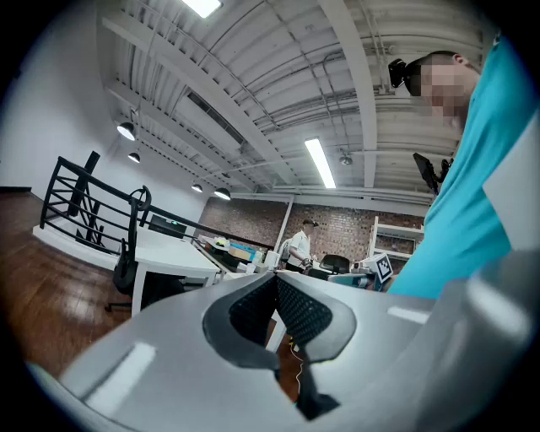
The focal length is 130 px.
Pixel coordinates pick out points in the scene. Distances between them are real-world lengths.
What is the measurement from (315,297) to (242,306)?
4.5cm

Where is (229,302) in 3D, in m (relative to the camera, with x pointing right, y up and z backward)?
(-0.023, -0.052, -0.063)

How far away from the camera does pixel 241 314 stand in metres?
0.067

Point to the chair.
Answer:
(127, 253)

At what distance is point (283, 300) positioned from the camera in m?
0.094

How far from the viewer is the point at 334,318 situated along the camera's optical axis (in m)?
0.050

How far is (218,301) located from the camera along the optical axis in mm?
63

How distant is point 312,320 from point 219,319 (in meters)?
0.055

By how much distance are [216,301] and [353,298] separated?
82 millimetres

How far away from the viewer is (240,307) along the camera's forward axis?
6.7 cm

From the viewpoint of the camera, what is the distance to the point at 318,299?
0.209ft

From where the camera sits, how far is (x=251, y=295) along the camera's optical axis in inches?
3.04

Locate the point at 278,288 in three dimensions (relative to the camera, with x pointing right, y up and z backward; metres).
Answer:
(0.007, -0.065, -0.099)

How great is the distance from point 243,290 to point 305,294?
4.1 centimetres

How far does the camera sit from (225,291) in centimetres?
7.3
